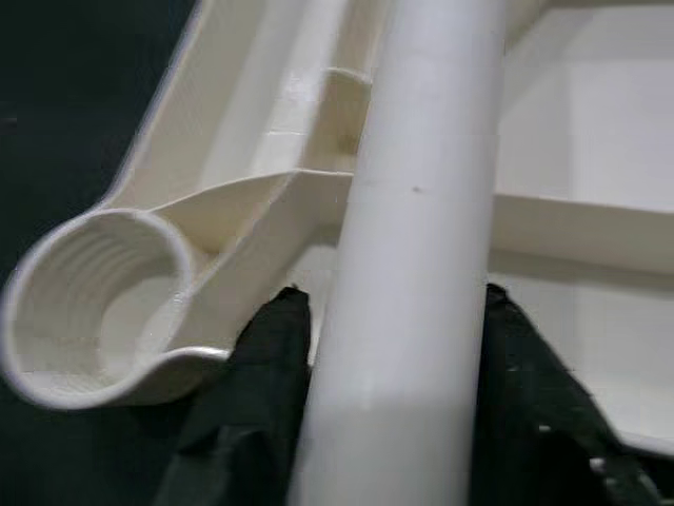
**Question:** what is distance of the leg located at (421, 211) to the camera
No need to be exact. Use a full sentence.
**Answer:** The image puts the leg located at (421, 211) at a depth of 0.08 m.

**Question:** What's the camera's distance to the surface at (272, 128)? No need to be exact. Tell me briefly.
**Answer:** The depth at the surface at (272, 128) is 0.16 m.

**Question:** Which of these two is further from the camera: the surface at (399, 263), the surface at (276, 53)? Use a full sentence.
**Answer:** Comparing the surface at (276, 53) and the surface at (399, 263), the more distant object is the surface at (276, 53).

